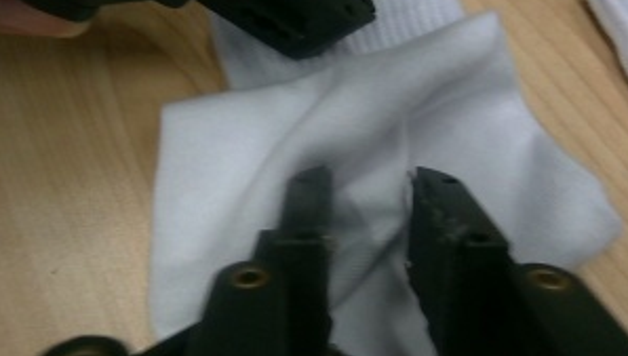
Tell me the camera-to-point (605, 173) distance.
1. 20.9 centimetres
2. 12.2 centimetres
2
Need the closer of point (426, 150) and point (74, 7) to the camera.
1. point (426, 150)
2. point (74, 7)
2
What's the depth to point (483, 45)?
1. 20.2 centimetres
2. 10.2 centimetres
2
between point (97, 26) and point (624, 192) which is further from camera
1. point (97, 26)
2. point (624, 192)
1
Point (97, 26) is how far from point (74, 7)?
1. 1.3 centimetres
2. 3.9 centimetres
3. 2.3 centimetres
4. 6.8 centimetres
4
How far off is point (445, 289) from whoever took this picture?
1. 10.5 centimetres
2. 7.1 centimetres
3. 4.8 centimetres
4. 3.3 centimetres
2
